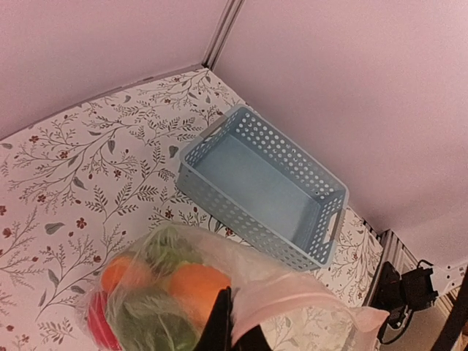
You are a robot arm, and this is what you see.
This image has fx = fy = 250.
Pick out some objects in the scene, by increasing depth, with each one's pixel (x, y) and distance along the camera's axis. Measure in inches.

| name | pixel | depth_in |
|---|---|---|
| green vegetable | [145, 319] | 8.0 |
| red fruit | [102, 332] | 8.2 |
| orange fruit | [196, 287] | 8.9 |
| orange fruit | [128, 272] | 9.3 |
| blue plastic basket | [241, 170] | 19.8 |

